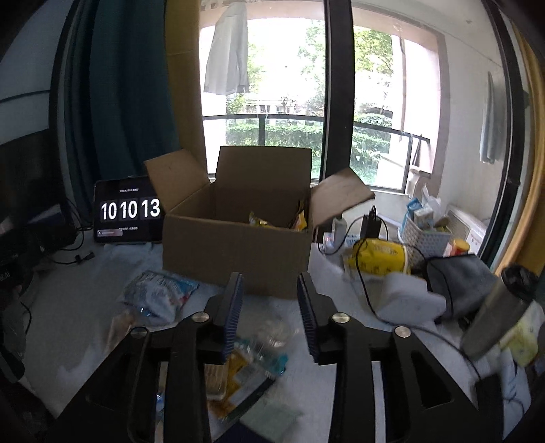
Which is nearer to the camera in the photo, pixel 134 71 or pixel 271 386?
pixel 271 386

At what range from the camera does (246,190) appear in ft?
1.846

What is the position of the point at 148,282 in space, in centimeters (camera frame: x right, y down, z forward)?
(-20.2, 9.9, 29.7)

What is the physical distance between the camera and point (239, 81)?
101.7 centimetres

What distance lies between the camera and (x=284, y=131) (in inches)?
71.73

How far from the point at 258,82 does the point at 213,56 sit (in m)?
0.660

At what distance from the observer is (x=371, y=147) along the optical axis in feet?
5.962

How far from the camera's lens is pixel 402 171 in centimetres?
184.0

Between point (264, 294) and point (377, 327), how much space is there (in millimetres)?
204

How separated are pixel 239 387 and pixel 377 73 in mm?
2442

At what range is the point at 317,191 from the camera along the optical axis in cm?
47.8

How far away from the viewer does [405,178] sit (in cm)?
184.3

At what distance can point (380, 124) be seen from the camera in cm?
172.9

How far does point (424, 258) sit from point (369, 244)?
13.8cm

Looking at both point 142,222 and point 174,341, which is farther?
point 142,222

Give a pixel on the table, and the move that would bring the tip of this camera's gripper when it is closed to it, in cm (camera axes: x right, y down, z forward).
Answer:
[313,400], offset (5.4, 18.6, 6.0)

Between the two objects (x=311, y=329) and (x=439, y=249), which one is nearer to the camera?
(x=311, y=329)

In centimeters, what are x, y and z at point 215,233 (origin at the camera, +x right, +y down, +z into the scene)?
(-9.1, 1.7, 34.2)
